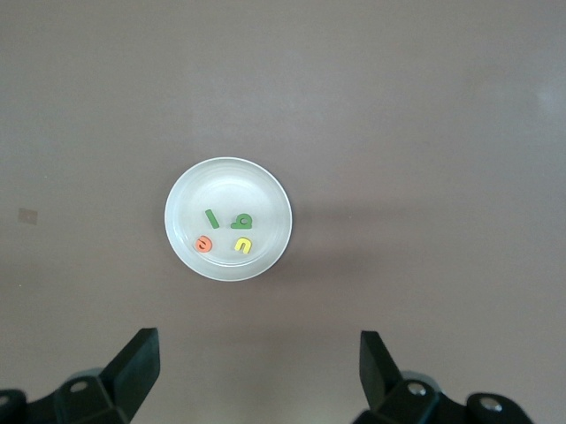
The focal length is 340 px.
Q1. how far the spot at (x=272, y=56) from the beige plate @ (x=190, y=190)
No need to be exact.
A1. 24 centimetres

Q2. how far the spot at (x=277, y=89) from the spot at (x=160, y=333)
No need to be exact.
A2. 45 centimetres

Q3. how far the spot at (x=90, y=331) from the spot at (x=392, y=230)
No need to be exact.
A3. 54 centimetres

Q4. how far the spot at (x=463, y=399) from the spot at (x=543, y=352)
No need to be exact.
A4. 16 centimetres

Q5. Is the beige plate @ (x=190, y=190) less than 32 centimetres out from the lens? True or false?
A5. False

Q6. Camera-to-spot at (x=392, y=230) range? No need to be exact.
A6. 56 centimetres

